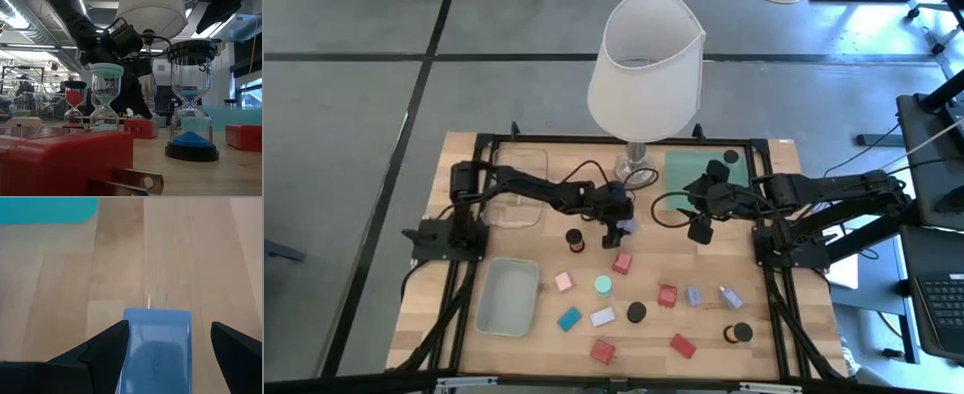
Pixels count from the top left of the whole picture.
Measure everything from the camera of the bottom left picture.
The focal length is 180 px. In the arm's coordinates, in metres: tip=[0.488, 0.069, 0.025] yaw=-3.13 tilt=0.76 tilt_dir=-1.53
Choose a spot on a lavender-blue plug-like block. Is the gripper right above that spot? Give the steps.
Lavender-blue plug-like block: at (156, 345)
Spot straight below the gripper: (169, 328)
Offset right in the picture ≈ -0.007 m
Offset up in the picture ≈ -0.011 m
Picture right, in the arm's axes = (cos(yaw), sin(yaw)) = (cos(-3.13), sin(-3.13)) = (-1.000, -0.012)
Picture up, in the arm's axes = (-sin(yaw), cos(yaw)) = (0.012, -1.000)
Move = offset right × picture right + offset up × picture up = -0.007 × (-1.000, -0.012) + (-0.011) × (0.012, -1.000) = (0.007, 0.011) m
New position = tip + move = (0.488, 0.069) + (0.007, 0.011) = (0.495, 0.080) m
Length of the move = √(0.007² + 0.011²) = 0.013 m
Lined up (within 0.02 m)? 0.013 < 0.02, so yes
